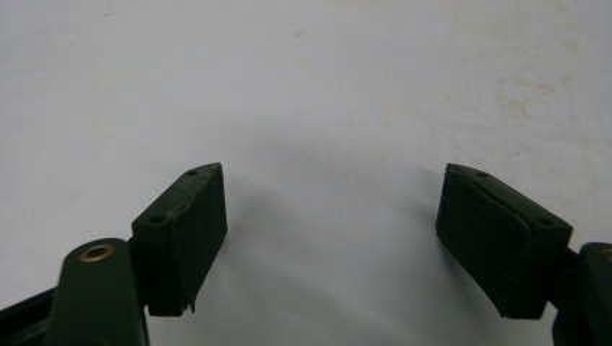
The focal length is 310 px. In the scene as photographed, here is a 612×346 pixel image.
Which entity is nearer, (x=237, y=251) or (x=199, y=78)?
(x=237, y=251)

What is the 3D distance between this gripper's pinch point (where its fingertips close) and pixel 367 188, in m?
0.018

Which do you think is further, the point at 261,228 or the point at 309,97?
the point at 309,97

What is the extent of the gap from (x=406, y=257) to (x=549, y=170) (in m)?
0.067

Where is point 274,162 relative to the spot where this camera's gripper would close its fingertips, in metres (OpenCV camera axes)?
(-0.021, -0.011, 0.017)

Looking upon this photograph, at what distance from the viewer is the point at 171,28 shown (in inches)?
6.63

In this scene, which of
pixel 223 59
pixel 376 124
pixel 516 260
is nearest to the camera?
pixel 516 260

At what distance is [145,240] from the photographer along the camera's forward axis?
0.216 ft

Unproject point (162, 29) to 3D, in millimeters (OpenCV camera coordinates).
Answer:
(-77, -77, 168)

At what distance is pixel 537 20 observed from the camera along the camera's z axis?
6.14 inches

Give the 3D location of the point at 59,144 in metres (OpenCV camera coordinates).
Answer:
(-0.110, -0.012, 0.139)

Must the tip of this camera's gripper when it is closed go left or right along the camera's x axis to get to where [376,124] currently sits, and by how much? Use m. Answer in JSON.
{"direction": "right", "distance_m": 0.021}

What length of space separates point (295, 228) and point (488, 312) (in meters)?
0.065

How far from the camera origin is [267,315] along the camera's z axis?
0.105m

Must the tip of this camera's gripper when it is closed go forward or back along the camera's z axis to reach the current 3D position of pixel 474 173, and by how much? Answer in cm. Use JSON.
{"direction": "back", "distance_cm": 2.6}

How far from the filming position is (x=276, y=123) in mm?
137

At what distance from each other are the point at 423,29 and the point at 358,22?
33mm

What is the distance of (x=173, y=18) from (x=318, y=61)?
0.286ft

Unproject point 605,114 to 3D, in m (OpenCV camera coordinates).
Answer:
(0.125, -0.024, 0.130)

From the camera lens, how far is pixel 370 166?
0.126m

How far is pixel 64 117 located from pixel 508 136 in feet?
0.648

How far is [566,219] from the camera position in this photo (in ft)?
0.366

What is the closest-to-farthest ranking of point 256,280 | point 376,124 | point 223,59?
point 256,280, point 376,124, point 223,59

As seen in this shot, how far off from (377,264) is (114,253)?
0.081 metres

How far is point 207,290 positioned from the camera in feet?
0.361

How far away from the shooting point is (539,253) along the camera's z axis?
6.4cm

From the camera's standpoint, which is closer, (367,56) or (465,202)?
(465,202)
